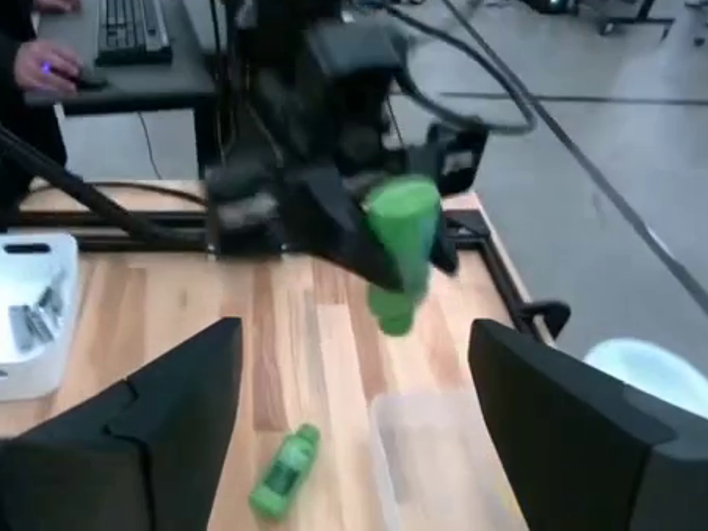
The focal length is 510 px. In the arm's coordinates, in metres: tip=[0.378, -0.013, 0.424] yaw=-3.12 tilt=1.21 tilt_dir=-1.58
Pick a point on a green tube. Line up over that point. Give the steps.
Green tube: at (404, 201)
Spot straight below the gripper: below the picture
Error right in the picture ≈ 0.043 m
Error up in the picture ≈ 0.141 m
Picture right, in the arm's axes = (cos(yaw), sin(yaw)) = (cos(-3.12), sin(-3.12)) = (-1.000, -0.022)
Picture up, in the arm's axes = (-sin(yaw), cos(yaw)) = (0.022, -1.000)
Move = error right × picture right + error up × picture up = 0.043 × (-1.000, -0.022) + 0.141 × (0.022, -1.000) = (-0.040, -0.142) m
Target = tip + move = (0.378, -0.013) + (-0.040, -0.142) = (0.338, -0.155) m
Distance to move = √((-0.040)² + (-0.142)²) = 0.148 m
Lined up before the move (within 0.02 m)? 0.148 ≥ 0.02, so no
